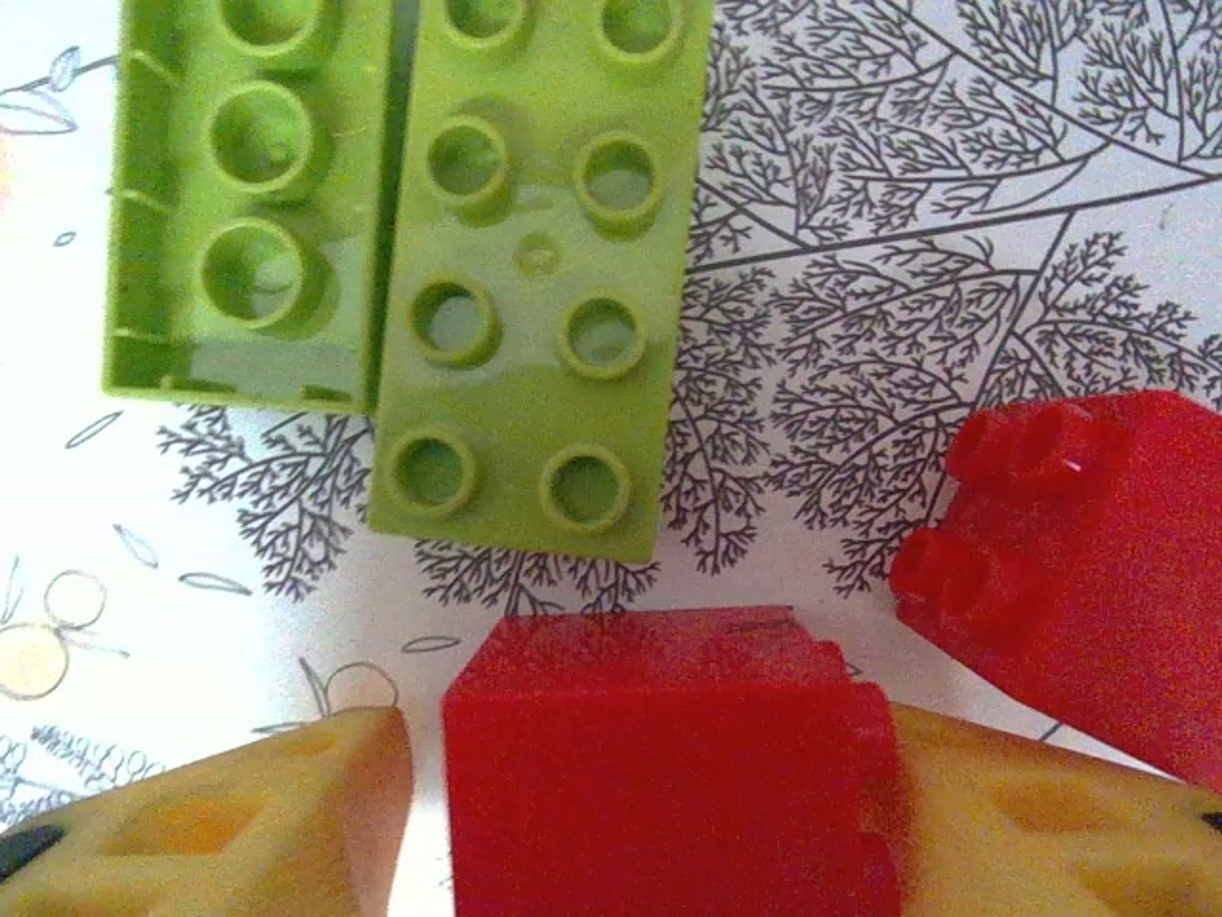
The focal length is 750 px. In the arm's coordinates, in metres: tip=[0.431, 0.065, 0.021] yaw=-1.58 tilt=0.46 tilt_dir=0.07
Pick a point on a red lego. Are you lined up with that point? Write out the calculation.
Red lego: at (676, 763)
Spot straight below the gripper: (626, 742)
Offset right in the image ≈ 0.005 m
Offset up in the image ≈ 0.008 m (as if seen from straight overhead; perspective puts the point's pixel below the landing spot)
Image right, in the arm's axes = (cos(yaw), sin(yaw)) = (cos(-1.58), sin(-1.58)) = (-0.009, -1.000)
Image up, in the arm's axes = (-sin(yaw), cos(yaw)) = (1.000, -0.009)
Move = offset right × image right + offset up × image up = 0.005 × (-0.009, -1.000) + 0.008 × (1.000, -0.009) = (0.008, -0.005) m
Goal = tip + move = (0.431, 0.065) + (0.008, -0.005) = (0.439, 0.060) m
Length of the move = √(0.008² + (-0.005)²) = 0.009 m
Lined up (within 0.02 m)? 0.009 < 0.02, so yes
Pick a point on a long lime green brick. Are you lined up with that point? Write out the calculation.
Long lime green brick: at (541, 247)
Spot straight below the gripper: (626, 742)
Offset right in the image ≈ -0.008 m
Offset up in the image ≈ 0.058 m
Image right, in the arm's axes = (cos(yaw), sin(yaw)) = (cos(-1.58), sin(-1.58)) = (-0.009, -1.000)
Image up, in the arm's axes = (-sin(yaw), cos(yaw)) = (1.000, -0.009)
Move = offset right × image right + offset up × image up = -0.008 × (-0.009, -1.000) + 0.058 × (1.000, -0.009) = (0.058, 0.007) m
Goal = tip + move = (0.431, 0.065) + (0.058, 0.007) = (0.489, 0.072) m
Length of the move = √(0.058² + 0.007²) = 0.058 m
Lined up (within 0.02 m)? 0.058 ≥ 0.02, so no
